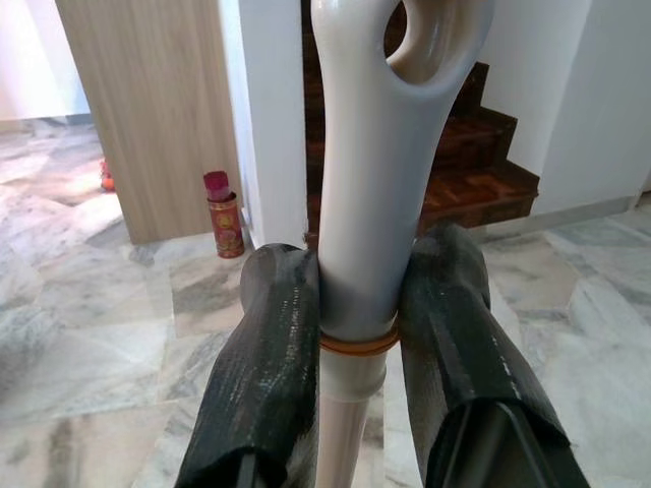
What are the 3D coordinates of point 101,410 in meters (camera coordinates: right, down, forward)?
(-0.549, 0.410, 1.001)

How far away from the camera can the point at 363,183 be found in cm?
7.7

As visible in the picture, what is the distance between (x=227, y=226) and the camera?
1467 mm

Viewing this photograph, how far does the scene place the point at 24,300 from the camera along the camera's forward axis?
1352mm

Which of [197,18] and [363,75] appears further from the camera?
[197,18]

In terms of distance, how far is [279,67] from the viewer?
3.377ft

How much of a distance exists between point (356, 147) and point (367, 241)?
2.0cm

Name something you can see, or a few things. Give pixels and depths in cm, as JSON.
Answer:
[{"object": "dustpan handle", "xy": [372, 183], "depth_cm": 7.7}]

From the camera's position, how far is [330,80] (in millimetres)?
69

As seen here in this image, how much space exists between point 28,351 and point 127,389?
359mm

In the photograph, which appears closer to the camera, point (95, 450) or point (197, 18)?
point (95, 450)

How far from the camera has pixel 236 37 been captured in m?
1.05

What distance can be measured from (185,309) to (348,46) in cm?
134.3

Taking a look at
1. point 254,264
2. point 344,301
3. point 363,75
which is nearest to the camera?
point 363,75

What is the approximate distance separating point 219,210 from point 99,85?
539mm

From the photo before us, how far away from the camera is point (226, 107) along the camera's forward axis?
4.807 feet

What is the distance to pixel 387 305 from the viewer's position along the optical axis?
3.53 inches

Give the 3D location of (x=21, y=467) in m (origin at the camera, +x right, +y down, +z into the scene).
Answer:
(-0.657, 0.486, 0.895)
